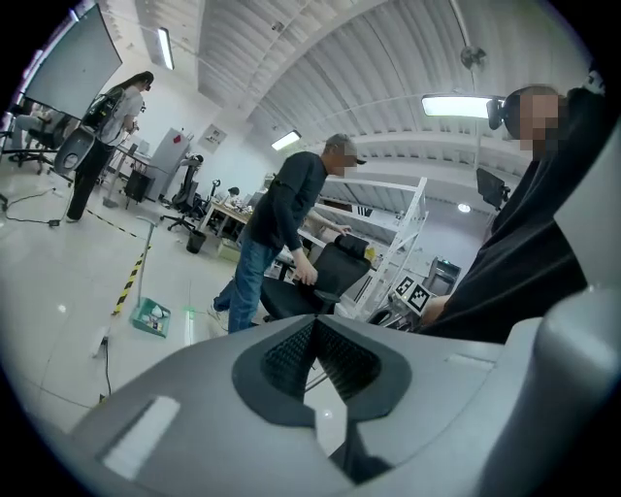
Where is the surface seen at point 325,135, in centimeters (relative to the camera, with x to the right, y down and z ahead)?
(27.1, -222.8, 254.1)

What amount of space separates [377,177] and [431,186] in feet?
2.97

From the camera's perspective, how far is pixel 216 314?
107.9cm

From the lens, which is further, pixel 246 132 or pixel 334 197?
pixel 246 132

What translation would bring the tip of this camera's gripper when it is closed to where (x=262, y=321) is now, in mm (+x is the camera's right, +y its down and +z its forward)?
(-525, 740, 1277)

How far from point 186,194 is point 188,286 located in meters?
1.58

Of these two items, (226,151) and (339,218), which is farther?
(226,151)

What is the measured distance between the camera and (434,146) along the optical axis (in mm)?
1270

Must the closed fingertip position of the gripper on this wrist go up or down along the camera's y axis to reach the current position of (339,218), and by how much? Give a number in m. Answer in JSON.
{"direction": "up", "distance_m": 0.427}

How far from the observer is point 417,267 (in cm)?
217.9

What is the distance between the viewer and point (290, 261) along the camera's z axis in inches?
52.80

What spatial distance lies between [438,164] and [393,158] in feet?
2.48

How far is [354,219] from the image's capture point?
1604 millimetres

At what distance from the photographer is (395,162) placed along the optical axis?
205.1cm

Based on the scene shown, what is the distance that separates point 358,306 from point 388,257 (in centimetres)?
46.1

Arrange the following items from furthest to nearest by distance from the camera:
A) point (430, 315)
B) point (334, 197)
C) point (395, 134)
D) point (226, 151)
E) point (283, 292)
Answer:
point (226, 151) > point (334, 197) > point (395, 134) > point (283, 292) > point (430, 315)

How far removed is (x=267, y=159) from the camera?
145.29 inches

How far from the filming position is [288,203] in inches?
28.47

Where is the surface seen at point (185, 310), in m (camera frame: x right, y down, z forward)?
(-1.008, 0.515, 0.902)

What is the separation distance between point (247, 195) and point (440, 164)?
405.3cm

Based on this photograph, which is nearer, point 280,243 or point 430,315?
point 430,315

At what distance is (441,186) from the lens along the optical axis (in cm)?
156.9

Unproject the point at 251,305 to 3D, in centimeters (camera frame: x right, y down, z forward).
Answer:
(-35.4, 35.0, 79.1)

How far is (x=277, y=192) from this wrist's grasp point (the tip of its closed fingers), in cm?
71.0

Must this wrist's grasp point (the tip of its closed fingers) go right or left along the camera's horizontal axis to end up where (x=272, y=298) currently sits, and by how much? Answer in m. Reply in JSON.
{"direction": "left", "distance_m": 0.278}

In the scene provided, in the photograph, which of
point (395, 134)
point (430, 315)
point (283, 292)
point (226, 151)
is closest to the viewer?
point (430, 315)

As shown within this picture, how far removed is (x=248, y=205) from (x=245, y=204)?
0.333 feet
